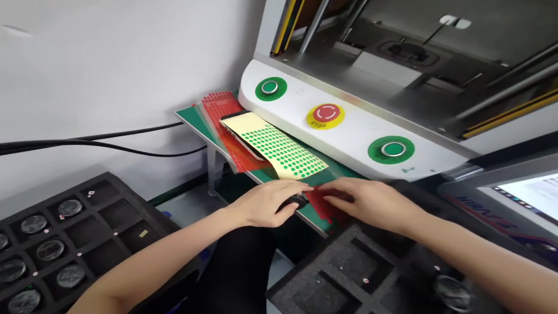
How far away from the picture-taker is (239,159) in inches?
14.17

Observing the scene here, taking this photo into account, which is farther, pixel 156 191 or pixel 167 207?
pixel 167 207

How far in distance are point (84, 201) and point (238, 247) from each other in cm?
36.1

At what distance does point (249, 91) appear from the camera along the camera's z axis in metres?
0.423

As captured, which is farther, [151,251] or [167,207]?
[167,207]

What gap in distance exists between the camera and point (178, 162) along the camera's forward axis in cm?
65.9

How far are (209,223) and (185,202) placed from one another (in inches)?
27.56

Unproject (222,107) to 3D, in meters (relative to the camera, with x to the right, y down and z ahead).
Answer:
(-0.125, -0.142, 0.440)

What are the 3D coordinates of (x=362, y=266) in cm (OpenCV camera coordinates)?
(10.9, 19.4, 27.8)

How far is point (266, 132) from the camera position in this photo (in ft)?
1.275

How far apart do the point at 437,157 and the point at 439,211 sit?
0.107 m

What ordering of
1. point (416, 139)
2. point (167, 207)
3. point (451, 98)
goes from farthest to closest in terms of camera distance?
point (167, 207), point (451, 98), point (416, 139)

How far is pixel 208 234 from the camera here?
250 mm

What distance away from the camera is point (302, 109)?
405mm

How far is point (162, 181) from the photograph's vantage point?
61.3cm

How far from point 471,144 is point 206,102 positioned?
0.440m

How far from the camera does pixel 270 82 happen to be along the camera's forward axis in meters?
0.406

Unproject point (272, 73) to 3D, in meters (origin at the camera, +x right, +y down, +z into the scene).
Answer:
(-0.020, -0.206, 0.421)

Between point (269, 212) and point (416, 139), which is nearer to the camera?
point (269, 212)

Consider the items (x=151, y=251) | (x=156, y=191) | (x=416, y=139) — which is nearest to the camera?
(x=151, y=251)

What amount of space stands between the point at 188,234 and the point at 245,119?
29.5 centimetres

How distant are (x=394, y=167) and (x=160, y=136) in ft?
1.697

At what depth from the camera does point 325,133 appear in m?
0.397
